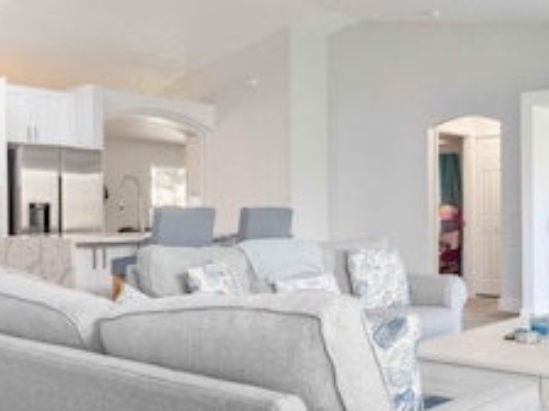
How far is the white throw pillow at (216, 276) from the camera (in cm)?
363.6
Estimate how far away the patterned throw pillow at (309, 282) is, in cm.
413.7
